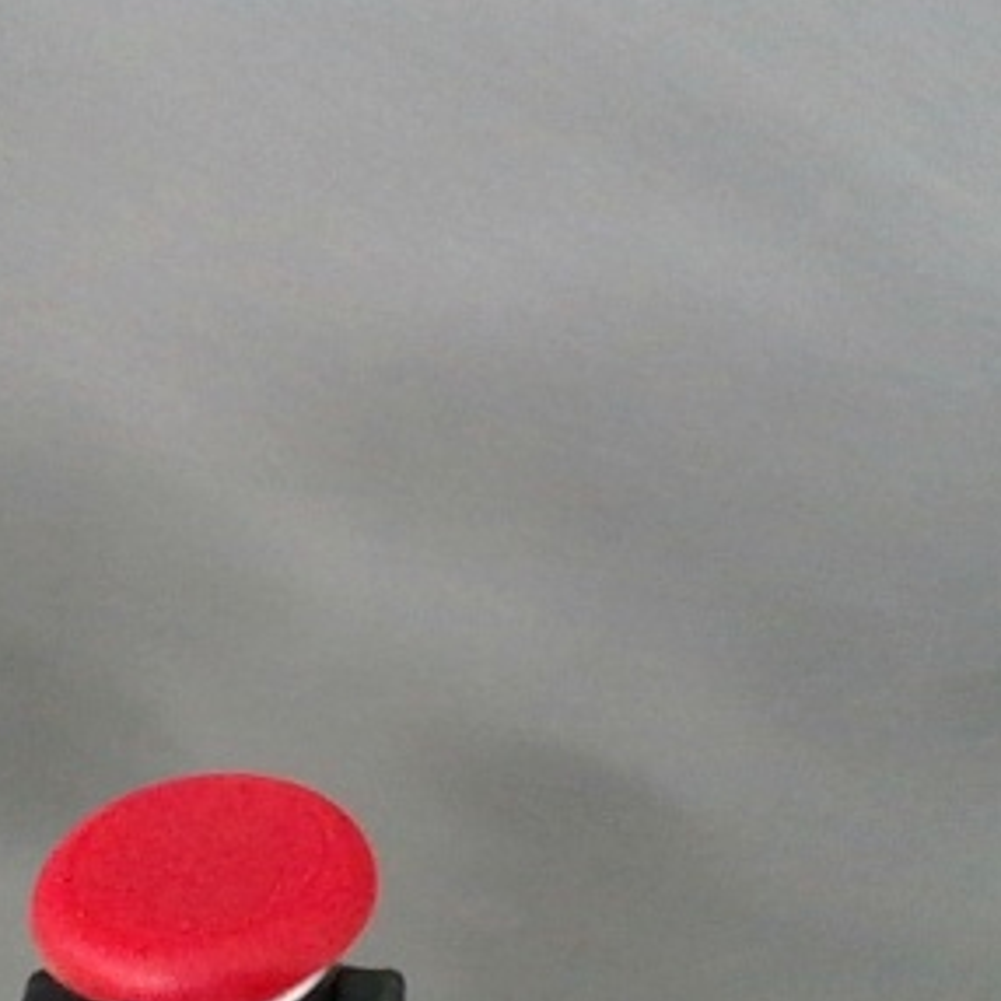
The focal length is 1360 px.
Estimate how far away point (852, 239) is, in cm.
19.7
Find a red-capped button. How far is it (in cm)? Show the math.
Location: (204, 894)
Opposite edges: (33, 896), (372, 896)
Apparent size = 372 - 33 = 339 px
Real size ≈ 3.7 cm
Distance = focal length · real size / apparent size = 1360 · 3.7 / 339 = 14.8 cm
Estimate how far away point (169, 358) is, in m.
0.226
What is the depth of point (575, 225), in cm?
20.4
